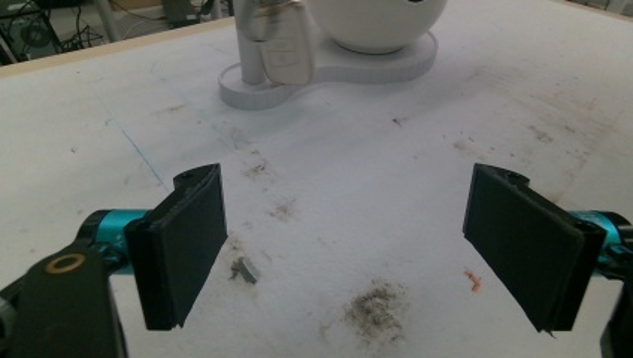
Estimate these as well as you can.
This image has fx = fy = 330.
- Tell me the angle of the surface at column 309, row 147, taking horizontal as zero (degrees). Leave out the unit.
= 0
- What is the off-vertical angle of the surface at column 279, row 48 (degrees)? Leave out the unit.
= 0
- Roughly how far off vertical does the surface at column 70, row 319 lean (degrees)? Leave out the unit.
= 67
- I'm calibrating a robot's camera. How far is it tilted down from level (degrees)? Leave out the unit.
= 44
